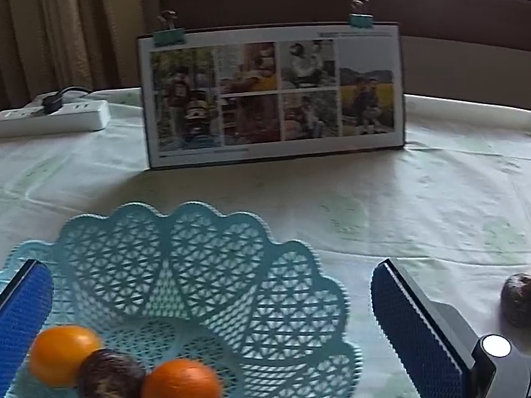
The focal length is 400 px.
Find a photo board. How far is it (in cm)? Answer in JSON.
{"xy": [270, 94], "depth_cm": 42.0}
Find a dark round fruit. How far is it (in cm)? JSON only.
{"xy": [110, 384], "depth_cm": 17.7}
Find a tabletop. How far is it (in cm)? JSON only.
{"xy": [438, 195], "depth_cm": 34.0}
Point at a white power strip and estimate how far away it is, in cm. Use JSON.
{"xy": [51, 118], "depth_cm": 53.8}
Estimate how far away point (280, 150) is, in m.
0.430
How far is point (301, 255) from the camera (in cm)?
22.2
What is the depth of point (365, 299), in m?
0.249
